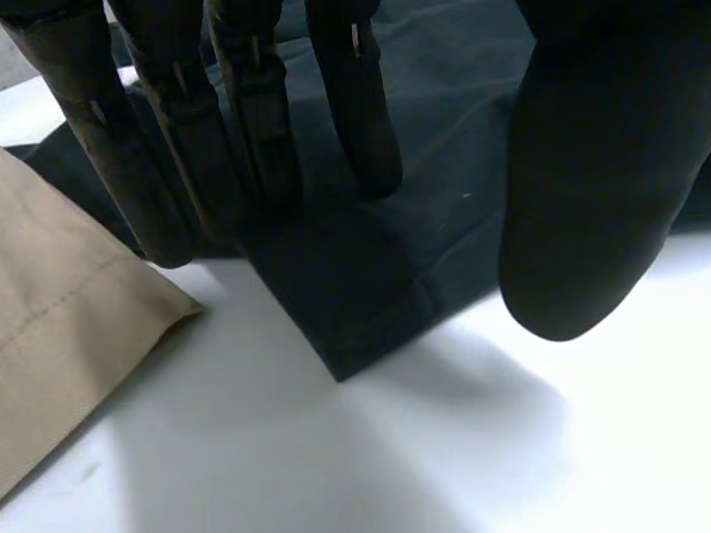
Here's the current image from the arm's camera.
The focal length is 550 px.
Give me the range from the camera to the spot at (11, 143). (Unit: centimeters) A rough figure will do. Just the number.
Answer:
40
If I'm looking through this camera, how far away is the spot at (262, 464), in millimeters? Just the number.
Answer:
137
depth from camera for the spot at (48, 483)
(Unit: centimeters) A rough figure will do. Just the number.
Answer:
14
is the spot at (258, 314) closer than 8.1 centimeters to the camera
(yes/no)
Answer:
no
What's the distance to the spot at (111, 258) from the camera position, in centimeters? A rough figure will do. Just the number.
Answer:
18
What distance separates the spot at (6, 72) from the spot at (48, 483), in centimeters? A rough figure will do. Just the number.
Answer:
60
